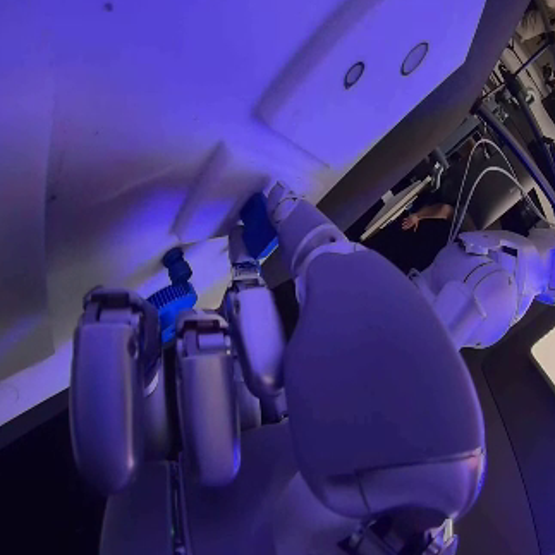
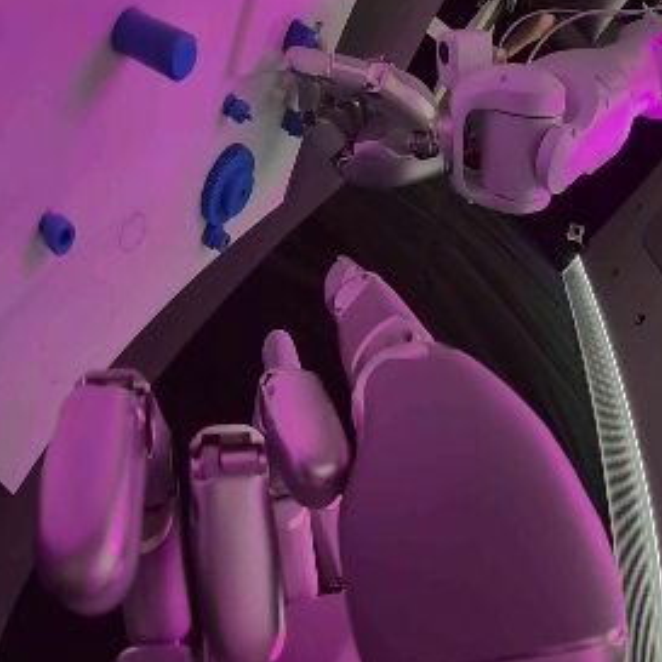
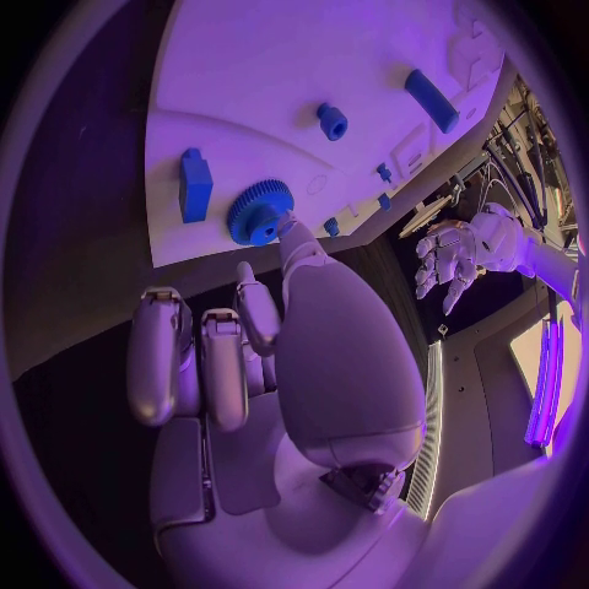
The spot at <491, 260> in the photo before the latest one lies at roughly 167.9 cm from the camera.
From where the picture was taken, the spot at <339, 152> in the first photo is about 15.5 cm away.
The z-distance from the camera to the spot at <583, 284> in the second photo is 218.8 cm.
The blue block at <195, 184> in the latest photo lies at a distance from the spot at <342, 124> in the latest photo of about 7.3 cm.
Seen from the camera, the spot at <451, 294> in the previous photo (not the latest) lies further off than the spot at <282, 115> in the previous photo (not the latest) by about 94.0 cm.
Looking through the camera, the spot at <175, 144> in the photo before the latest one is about 19.6 cm away.
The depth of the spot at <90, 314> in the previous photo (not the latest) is 19.0 cm.
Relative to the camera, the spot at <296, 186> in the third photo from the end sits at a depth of 16.1 cm.
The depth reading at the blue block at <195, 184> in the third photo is 5.9 cm.
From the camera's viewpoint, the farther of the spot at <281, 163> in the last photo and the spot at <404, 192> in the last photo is the spot at <404, 192> in the last photo.
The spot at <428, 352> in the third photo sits 206.1 cm from the camera.
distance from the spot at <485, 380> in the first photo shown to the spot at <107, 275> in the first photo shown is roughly 269.1 cm
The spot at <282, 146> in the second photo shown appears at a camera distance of 34.7 cm.
